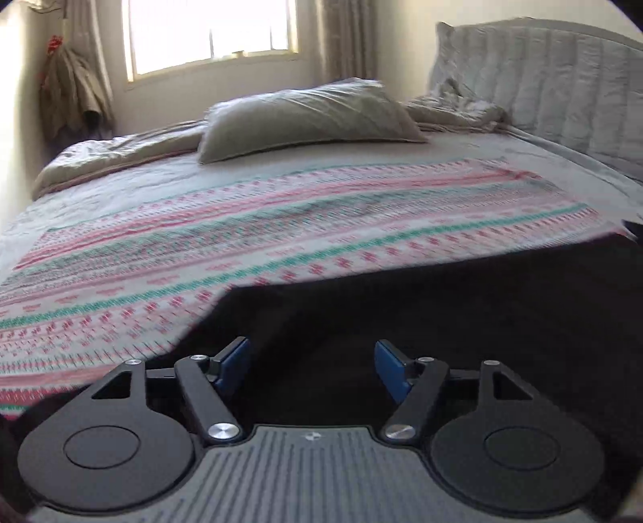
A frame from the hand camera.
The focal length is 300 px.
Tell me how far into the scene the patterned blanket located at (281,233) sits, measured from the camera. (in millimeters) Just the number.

359

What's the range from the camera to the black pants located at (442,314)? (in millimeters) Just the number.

224

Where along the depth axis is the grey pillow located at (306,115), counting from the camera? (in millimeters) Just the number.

724

